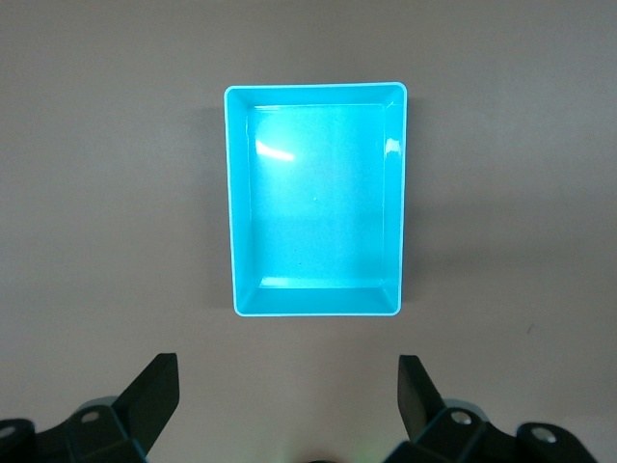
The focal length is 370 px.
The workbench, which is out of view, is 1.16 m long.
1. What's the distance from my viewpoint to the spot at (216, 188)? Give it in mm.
612 mm, roughly.
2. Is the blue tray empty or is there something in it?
The blue tray is empty.
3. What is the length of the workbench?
1.16 m
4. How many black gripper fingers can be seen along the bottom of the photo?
There are two black gripper fingers.
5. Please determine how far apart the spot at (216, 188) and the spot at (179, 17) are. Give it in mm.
That's roughly 264 mm.
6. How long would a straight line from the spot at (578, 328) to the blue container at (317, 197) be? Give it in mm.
It's about 509 mm.
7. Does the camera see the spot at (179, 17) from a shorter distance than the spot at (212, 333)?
yep
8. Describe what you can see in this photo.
A bright blue rectangular tray sits on a plain grey surface, seen from above. Black gripper parts reach in from the lower left and lower right corners. Light reflects off the tray's shiny inside.
